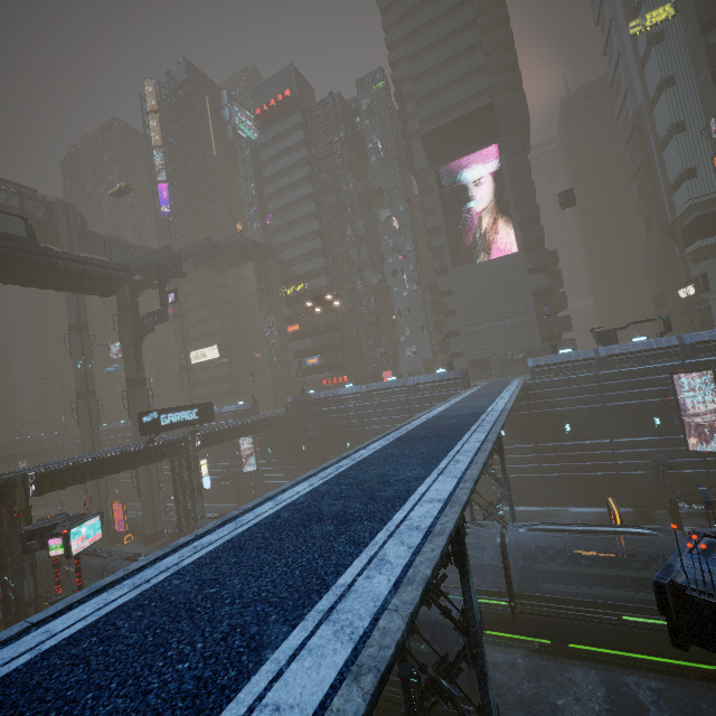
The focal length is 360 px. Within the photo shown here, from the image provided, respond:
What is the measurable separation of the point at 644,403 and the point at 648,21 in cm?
5045

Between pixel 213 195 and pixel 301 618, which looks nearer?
pixel 301 618

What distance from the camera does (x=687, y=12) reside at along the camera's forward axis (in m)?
42.4

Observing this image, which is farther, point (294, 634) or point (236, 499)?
point (236, 499)

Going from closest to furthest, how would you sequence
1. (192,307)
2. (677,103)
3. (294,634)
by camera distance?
1. (294,634)
2. (677,103)
3. (192,307)

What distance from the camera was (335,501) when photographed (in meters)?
7.57

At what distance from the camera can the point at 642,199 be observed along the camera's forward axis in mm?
58875

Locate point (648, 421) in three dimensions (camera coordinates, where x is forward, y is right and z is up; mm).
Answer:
(30500, 24734, -5385)

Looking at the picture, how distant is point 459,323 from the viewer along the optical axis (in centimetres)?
4794

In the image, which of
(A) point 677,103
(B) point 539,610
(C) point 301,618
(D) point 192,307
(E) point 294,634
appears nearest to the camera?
(E) point 294,634

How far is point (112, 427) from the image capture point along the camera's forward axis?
65.9 m

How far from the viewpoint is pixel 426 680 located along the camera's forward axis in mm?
11508

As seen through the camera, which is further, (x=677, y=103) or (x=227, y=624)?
(x=677, y=103)

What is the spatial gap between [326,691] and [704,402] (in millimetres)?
38113

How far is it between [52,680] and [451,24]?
6328 centimetres

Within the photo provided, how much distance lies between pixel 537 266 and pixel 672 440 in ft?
84.2

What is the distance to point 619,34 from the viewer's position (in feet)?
181

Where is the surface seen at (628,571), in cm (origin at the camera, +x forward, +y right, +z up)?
(1702, 1284, -1013)

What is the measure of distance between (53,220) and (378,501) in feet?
206

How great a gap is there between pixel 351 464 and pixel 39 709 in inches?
315

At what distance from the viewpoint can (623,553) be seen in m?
18.9

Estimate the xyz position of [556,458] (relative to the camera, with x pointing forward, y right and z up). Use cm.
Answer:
(3341, 1853, -934)

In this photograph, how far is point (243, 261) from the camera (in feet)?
202
